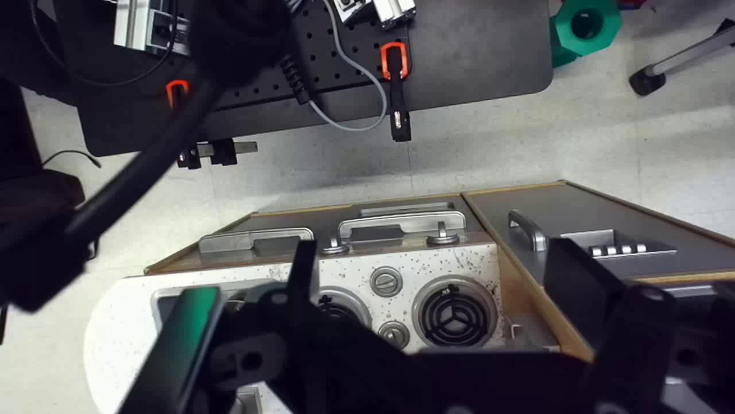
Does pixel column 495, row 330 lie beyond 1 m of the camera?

No

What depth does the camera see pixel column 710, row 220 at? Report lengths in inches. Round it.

44 in

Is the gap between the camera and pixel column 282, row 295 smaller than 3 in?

No

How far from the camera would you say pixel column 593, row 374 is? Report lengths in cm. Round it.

8 cm

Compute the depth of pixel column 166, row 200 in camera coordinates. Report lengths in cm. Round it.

134 cm

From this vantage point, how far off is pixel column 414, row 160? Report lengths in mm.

1206 mm

